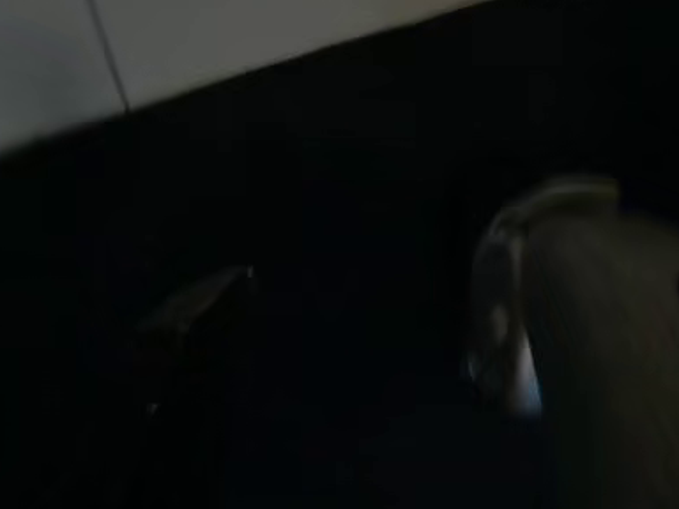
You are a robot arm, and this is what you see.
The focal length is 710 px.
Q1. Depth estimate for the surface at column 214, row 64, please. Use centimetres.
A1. 50.5

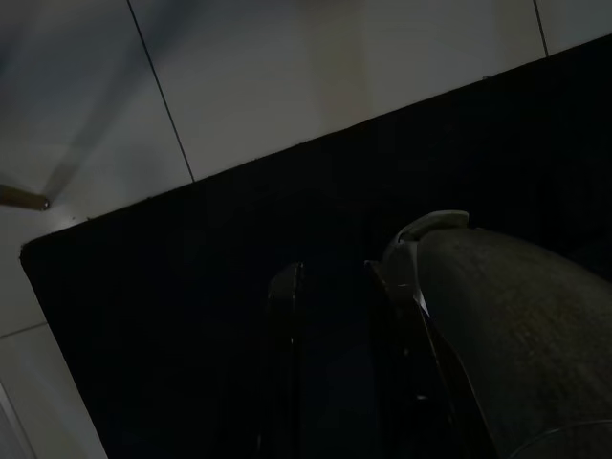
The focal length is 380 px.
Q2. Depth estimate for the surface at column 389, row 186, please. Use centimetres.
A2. 50.0

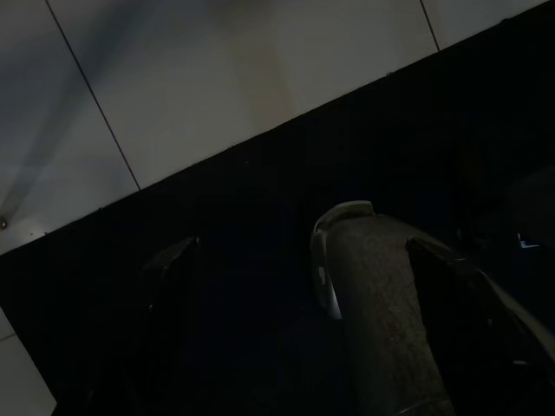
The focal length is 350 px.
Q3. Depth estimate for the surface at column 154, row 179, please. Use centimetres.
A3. 52.6

